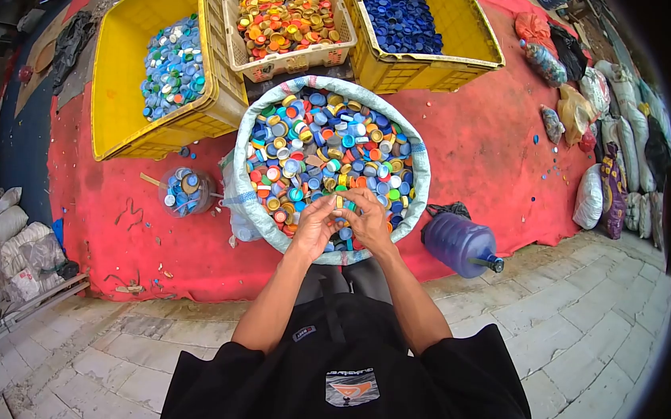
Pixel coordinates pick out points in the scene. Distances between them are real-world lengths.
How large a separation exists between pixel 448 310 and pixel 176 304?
149.5cm

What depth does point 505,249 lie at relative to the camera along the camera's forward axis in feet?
4.481

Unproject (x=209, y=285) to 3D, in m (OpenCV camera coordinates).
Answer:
(-0.745, 0.455, 1.273)

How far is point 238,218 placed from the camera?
0.857 m

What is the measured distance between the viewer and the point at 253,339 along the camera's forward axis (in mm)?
338

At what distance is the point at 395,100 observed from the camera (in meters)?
1.198

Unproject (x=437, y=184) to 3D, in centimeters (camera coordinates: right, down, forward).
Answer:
(57.2, -14.1, 127.7)

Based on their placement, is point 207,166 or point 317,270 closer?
point 317,270

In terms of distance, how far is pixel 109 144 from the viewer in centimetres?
46.2

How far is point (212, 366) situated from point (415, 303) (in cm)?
33.9

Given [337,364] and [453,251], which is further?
[453,251]

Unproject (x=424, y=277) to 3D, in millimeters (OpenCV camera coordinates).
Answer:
(507, 372, 1267)

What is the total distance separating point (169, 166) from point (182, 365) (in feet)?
4.030

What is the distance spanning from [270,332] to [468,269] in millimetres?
896

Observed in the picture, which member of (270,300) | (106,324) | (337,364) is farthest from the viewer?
(106,324)

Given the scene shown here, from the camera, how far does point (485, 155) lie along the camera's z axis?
128.2 centimetres

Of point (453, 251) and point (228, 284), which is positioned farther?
point (228, 284)

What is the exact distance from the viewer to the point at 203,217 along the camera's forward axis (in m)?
1.224

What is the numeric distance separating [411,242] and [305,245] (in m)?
1.001

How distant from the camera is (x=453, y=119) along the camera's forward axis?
1.217 meters

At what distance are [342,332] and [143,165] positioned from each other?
146.3cm

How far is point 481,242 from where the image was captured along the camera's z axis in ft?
3.057

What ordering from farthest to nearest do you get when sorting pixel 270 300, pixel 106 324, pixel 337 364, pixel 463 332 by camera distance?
pixel 106 324 → pixel 463 332 → pixel 270 300 → pixel 337 364
